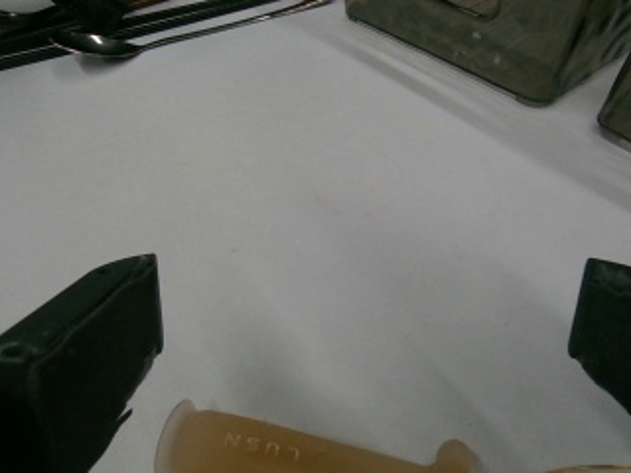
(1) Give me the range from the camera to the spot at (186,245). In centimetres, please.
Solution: 17.0
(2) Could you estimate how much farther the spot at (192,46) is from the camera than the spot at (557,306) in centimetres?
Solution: 14.1
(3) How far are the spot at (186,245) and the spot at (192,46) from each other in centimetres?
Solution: 16.7
